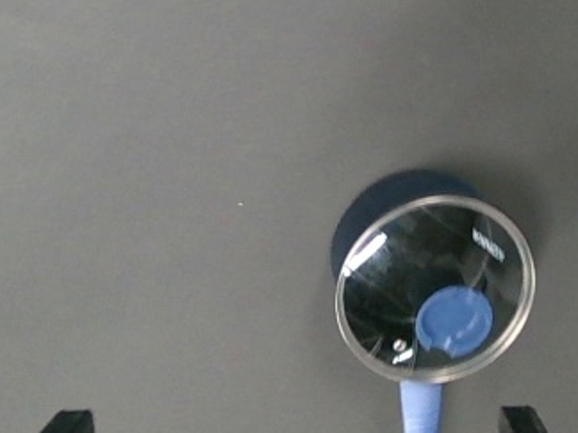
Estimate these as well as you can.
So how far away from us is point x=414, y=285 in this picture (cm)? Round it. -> 58 cm
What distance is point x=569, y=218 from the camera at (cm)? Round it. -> 65 cm
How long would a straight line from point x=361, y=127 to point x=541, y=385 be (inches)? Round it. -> 14 in
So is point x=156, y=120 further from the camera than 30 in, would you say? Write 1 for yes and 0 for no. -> 0
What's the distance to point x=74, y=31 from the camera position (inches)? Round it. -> 22 in
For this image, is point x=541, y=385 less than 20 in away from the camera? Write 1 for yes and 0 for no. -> 0
